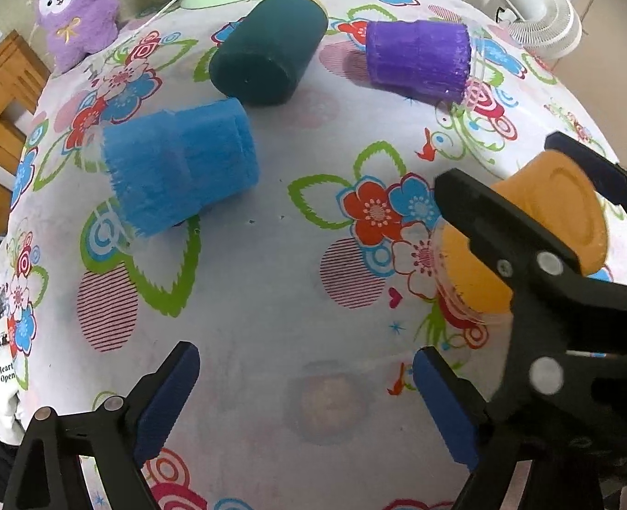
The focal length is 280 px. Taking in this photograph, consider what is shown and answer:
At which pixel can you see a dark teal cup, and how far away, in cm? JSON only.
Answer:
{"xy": [269, 51], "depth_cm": 14.2}

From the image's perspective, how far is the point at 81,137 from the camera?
0.192 metres

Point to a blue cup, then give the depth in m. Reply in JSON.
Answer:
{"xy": [177, 166], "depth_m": 0.112}

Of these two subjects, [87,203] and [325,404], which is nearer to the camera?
[325,404]

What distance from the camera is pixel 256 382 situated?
134 mm

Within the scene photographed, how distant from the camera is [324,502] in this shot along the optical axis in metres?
0.112

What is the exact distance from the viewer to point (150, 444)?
6.0 centimetres

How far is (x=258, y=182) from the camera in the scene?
0.167 metres

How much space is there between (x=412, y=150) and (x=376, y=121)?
34mm

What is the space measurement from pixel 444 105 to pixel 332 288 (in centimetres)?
17.4

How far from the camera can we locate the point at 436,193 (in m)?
0.091

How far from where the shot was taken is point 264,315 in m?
0.144

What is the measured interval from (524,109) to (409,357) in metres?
0.262

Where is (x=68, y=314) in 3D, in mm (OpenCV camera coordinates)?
(-174, 41, 142)

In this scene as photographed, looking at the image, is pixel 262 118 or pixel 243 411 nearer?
pixel 243 411

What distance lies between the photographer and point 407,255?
6.01 inches

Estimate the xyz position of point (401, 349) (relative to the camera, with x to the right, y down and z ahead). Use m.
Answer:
(0.046, 0.049, 0.138)

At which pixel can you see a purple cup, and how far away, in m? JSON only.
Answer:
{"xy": [419, 57], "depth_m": 0.145}

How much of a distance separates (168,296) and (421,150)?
18.5 cm

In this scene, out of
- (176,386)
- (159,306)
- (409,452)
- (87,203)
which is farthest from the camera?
(87,203)
